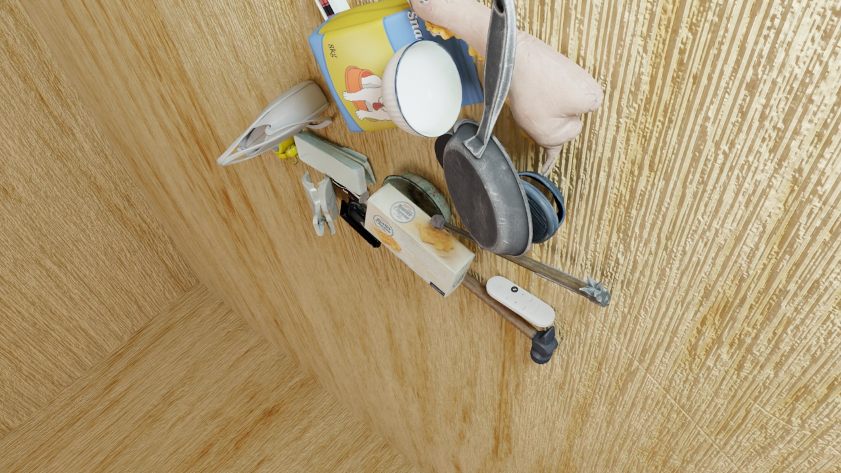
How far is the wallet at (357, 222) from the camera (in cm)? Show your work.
Edges: (340, 202), (381, 243)
Real span ≈ 12.3 cm
Span in the image = √((381 - 340)² + (243 - 202)²) = 58 px
Focal length ≈ 600 px
Depth = focal length · real span / span in the image = 600 · 12.3 / 58 = 127.2 cm
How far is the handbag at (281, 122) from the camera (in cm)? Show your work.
Edges: (218, 164), (329, 117)
Real span ≈ 22.4 cm
Span in the image = √((329 - 218)² + (164 - 117)²) = 121 px
Depth = focal length · real span / span in the image = 600 · 22.4 / 121 = 111.1 cm
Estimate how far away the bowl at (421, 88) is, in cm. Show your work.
Edges: (421, 39), (421, 136)
Real span ≈ 12.2 cm
Span in the image = 136 - 39 = 97 px
Depth = focal length · real span / span in the image = 600 · 12.2 / 97 = 75.5 cm
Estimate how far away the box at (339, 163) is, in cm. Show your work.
Edges: (296, 134), (374, 184)
Real span ≈ 18.6 cm
Span in the image = √((374 - 296)² + (184 - 134)²) = 93 px
Depth = focal length · real span / span in the image = 600 · 18.6 / 93 = 120.0 cm
